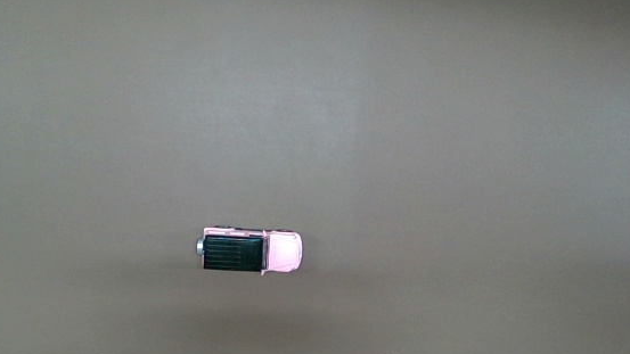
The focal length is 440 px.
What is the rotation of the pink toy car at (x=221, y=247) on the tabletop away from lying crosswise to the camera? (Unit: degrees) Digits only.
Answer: 4
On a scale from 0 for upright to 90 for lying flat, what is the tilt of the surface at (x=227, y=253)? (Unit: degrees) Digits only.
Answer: 88
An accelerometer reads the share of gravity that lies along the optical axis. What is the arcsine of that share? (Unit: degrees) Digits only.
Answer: 83
